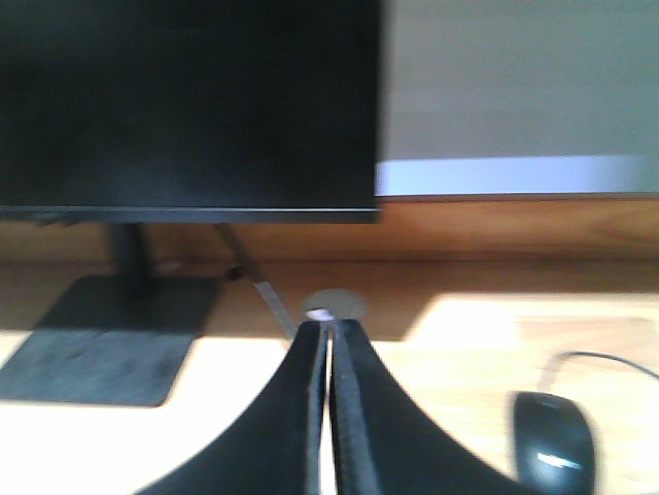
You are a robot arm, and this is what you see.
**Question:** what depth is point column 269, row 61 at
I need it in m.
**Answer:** 0.348 metres

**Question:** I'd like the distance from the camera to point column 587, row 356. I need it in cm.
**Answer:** 48.1 centimetres

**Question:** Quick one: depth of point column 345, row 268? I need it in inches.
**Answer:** 24.4 inches

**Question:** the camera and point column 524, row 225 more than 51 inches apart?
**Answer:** no

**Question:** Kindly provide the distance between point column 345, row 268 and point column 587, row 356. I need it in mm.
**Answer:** 271 millimetres

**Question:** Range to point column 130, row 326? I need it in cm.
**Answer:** 52.8 centimetres

